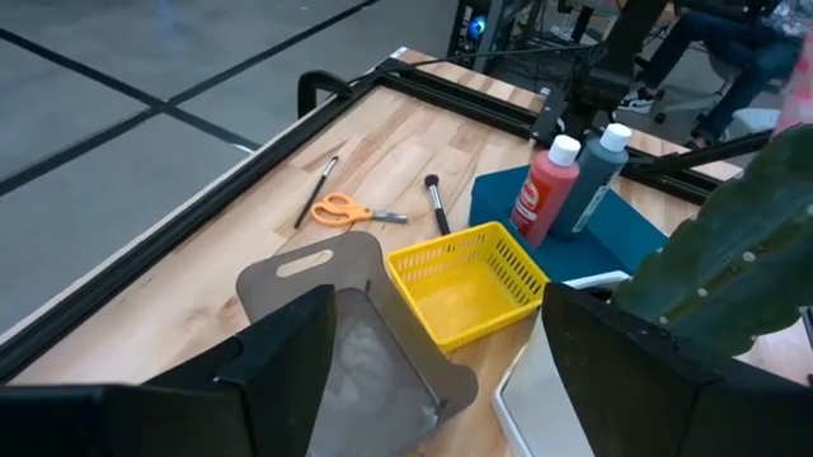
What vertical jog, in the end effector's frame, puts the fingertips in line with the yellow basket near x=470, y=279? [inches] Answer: Down by 6.5 in
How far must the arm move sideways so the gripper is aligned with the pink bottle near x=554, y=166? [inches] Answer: Right by 5.7 in
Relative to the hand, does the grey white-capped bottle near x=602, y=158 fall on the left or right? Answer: Right
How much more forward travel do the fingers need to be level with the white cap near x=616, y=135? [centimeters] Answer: Around 37.5 cm
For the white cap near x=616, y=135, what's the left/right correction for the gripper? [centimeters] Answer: Right by 22.3 cm
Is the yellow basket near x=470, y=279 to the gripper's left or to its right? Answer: Right
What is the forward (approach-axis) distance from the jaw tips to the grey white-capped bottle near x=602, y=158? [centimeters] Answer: Around 37.9 cm
